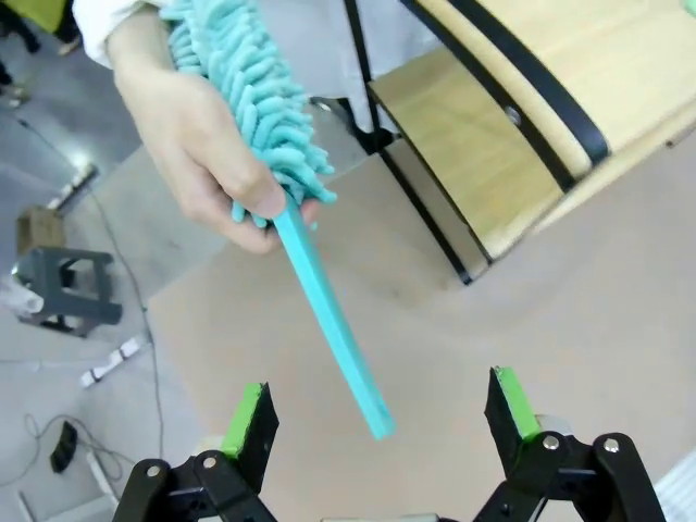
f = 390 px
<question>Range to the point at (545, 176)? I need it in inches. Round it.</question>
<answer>12 in from the camera.</answer>
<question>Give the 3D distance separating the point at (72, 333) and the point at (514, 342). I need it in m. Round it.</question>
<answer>That's roughly 1.83 m.</answer>
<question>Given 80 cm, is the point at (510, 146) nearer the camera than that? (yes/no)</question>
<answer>yes</answer>
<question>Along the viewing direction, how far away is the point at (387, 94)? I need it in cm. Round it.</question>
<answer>Roughly 34 cm.</answer>
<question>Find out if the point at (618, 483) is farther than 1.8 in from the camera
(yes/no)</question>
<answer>yes</answer>
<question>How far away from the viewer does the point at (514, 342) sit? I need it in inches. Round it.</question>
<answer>It's about 17 in away.</answer>
